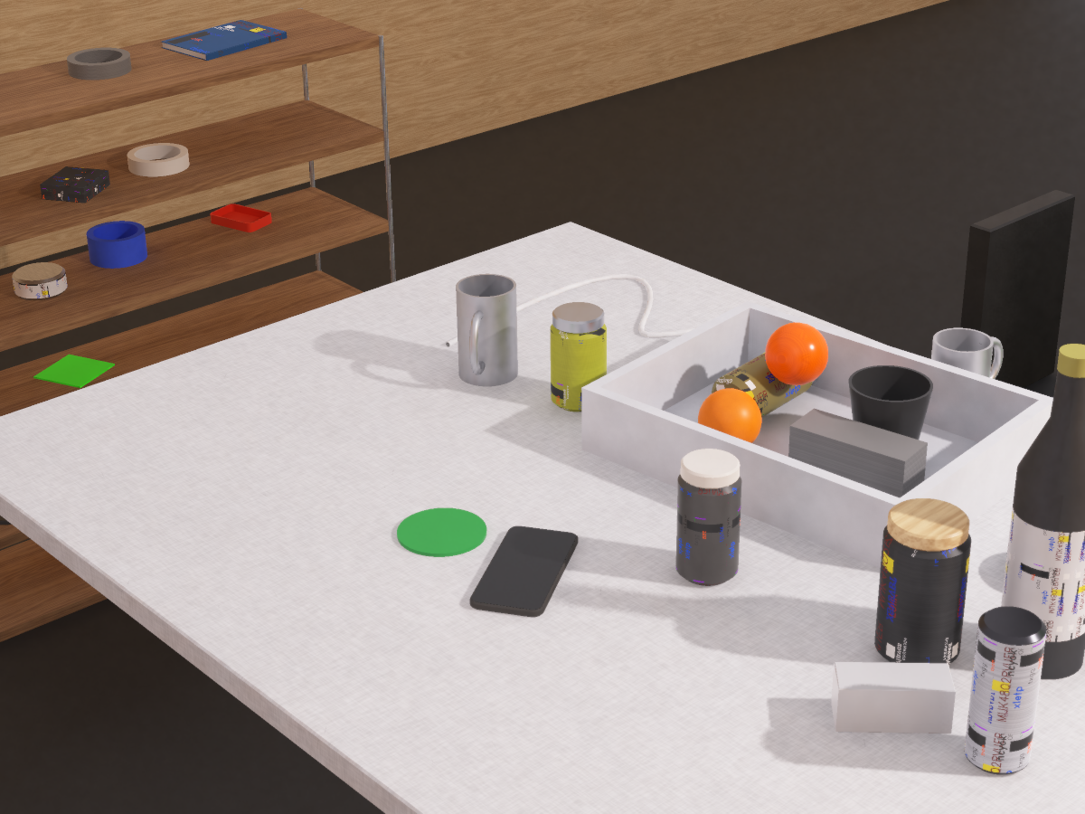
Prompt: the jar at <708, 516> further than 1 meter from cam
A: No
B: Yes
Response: B: Yes

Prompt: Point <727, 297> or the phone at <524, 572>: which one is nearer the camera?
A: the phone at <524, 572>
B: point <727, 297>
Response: A: the phone at <524, 572>

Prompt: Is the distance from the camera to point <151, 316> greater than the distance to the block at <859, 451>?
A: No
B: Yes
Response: B: Yes

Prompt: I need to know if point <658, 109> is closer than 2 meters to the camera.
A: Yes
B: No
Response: B: No

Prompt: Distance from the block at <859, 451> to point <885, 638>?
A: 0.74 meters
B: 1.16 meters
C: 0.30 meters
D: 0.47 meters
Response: C: 0.30 meters

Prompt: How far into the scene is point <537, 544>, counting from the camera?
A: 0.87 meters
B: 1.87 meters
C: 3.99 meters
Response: B: 1.87 meters

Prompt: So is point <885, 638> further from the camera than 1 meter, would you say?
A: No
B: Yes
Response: B: Yes

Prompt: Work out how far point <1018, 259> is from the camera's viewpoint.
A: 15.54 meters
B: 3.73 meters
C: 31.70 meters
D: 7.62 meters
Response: B: 3.73 meters

